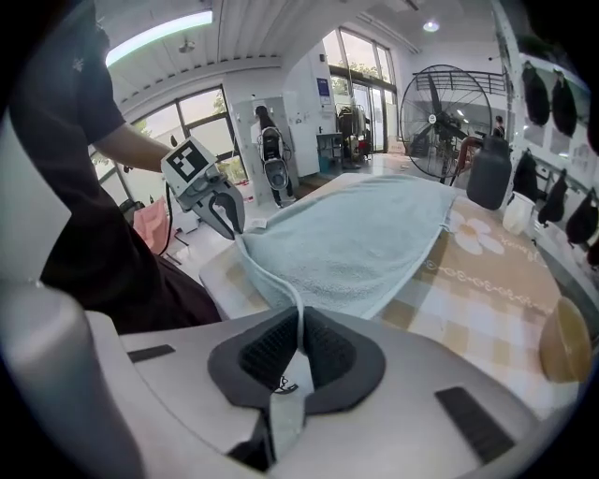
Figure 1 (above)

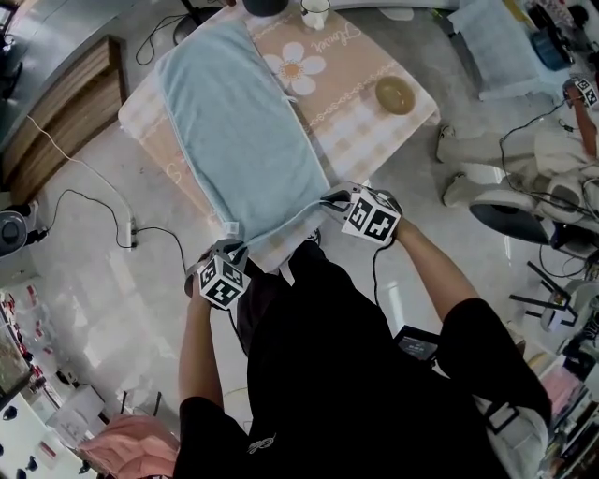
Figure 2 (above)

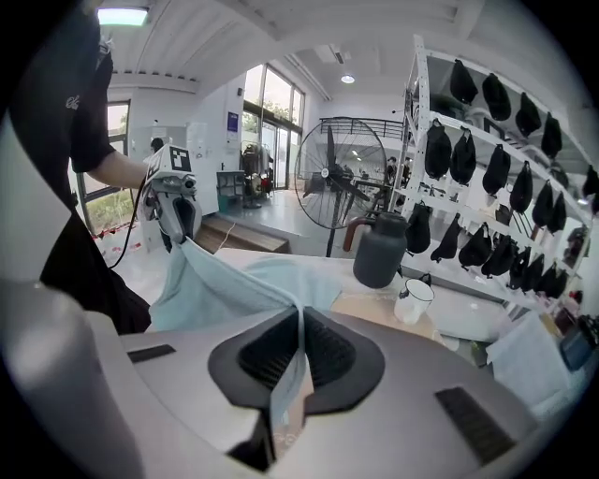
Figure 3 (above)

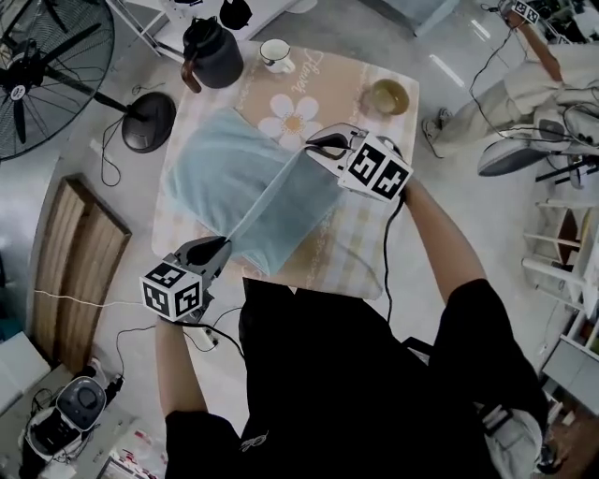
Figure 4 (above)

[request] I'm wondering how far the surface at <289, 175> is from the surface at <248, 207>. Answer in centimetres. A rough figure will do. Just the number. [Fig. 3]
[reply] 277
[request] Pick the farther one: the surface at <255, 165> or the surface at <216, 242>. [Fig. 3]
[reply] surface at <255, 165>
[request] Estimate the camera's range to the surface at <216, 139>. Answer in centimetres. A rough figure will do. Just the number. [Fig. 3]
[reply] 223
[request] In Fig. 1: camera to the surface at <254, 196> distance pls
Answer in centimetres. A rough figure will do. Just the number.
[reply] 252
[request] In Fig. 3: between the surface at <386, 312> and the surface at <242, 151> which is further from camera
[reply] surface at <242, 151>
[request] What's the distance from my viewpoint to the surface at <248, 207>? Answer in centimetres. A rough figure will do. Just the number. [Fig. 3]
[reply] 292
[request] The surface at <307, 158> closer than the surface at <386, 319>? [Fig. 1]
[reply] No.
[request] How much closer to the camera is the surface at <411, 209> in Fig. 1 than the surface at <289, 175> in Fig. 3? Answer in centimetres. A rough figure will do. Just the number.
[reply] 477
